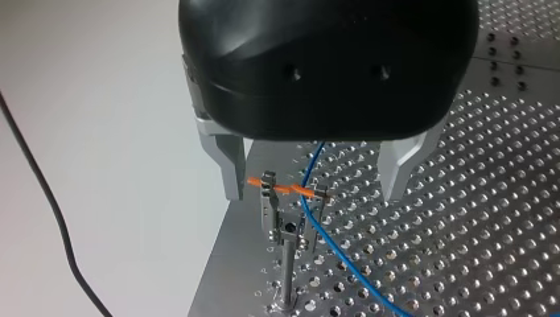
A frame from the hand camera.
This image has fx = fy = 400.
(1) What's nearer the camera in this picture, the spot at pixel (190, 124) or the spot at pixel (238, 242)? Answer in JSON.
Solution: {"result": "spot at pixel (238, 242)"}
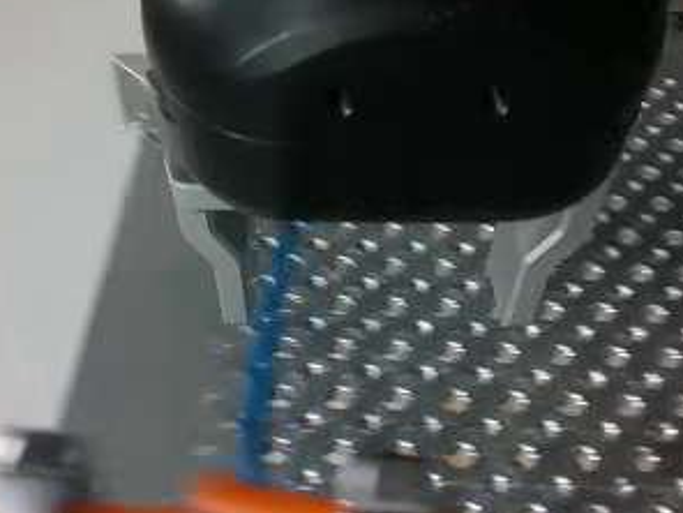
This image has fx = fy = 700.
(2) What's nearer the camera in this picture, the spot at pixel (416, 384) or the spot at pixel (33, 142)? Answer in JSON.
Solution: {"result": "spot at pixel (416, 384)"}
